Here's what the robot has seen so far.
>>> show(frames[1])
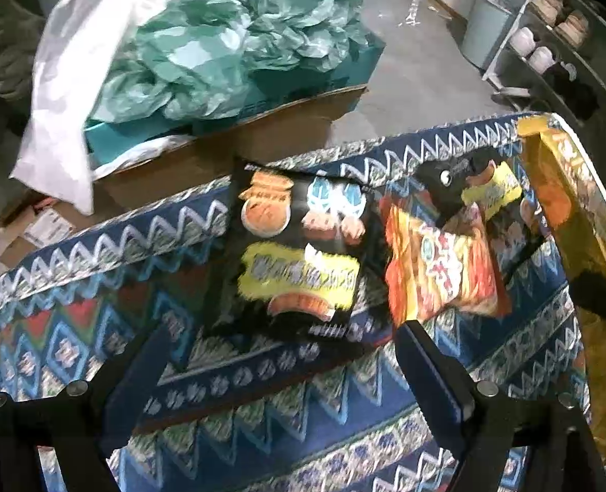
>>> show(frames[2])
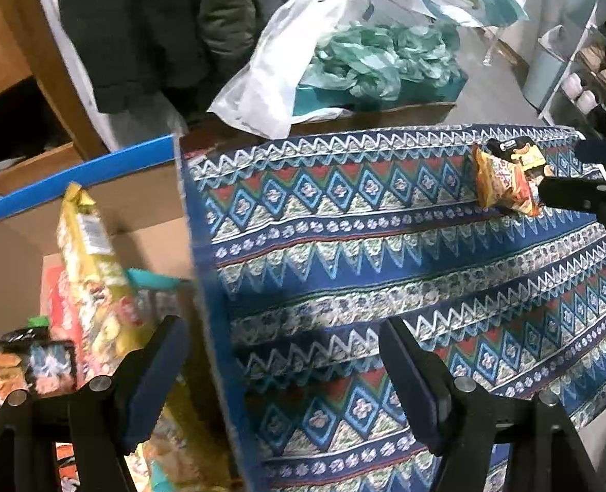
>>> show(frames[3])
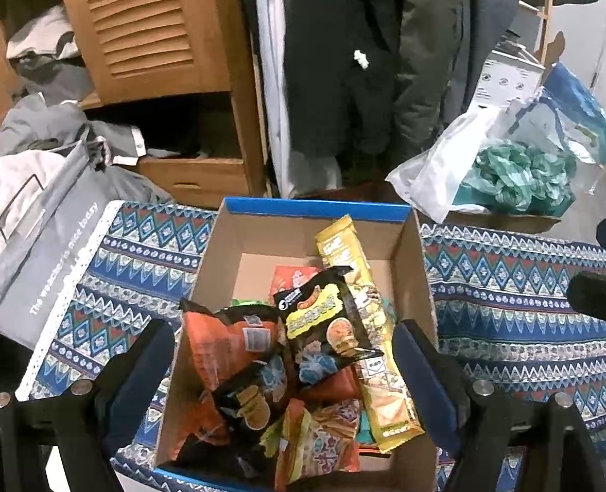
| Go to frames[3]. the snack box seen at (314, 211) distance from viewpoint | 36.5 centimetres. |
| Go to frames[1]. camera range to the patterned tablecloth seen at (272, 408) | 16.6 centimetres. |
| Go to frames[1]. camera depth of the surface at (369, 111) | 75.1 centimetres. |
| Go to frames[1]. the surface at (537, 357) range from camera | 20.1 centimetres. |
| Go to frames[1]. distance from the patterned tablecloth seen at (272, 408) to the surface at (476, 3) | 131.1 centimetres. |
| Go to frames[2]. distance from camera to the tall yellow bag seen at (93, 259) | 15.9 centimetres. |
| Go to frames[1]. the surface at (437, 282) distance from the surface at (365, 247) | 4.6 centimetres. |
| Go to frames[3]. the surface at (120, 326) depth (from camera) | 38.5 centimetres. |
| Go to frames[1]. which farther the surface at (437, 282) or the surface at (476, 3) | The surface at (476, 3). |
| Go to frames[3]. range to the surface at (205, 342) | 24.8 centimetres. |
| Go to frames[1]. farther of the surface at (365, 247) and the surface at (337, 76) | The surface at (337, 76). |
